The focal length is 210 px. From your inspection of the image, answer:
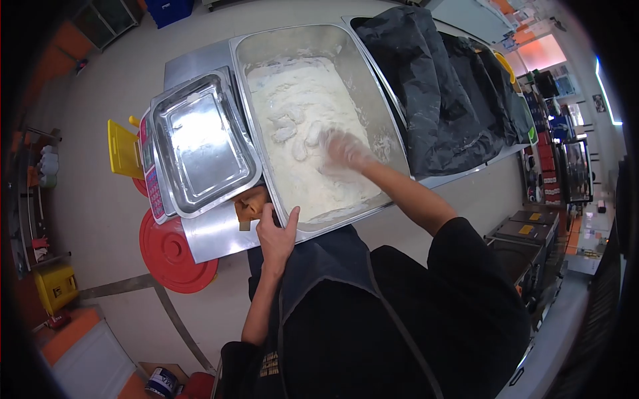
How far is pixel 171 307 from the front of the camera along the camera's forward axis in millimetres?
1189

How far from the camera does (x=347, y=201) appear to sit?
527mm

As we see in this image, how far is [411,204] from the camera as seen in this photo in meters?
0.355

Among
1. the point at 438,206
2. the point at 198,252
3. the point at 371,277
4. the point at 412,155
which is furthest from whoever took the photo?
the point at 198,252

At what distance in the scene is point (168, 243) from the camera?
0.821 meters

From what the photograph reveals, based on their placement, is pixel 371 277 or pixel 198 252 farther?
pixel 198 252

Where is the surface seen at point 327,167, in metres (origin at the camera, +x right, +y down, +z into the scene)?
(0.020, -0.096, 0.495)

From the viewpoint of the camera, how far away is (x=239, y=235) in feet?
1.681

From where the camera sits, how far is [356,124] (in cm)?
55.5

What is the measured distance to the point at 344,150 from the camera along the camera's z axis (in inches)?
17.60

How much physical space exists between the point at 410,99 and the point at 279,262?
0.470 m

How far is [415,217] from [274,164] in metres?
0.351

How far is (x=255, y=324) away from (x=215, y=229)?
0.273 meters

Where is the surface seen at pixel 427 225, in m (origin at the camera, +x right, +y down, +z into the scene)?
(0.202, 0.036, 0.346)

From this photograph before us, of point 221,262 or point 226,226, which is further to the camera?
point 221,262

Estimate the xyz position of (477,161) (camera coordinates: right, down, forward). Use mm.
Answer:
(491, -140, 489)

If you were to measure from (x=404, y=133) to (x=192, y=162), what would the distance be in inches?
19.34

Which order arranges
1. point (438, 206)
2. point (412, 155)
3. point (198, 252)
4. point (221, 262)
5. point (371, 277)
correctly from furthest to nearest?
point (221, 262), point (198, 252), point (412, 155), point (438, 206), point (371, 277)

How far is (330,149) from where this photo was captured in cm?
47.3

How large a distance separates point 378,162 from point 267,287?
1.090 ft

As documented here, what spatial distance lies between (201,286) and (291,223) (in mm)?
855

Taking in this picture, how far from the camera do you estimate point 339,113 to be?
1.805 feet

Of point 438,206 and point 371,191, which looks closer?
point 438,206
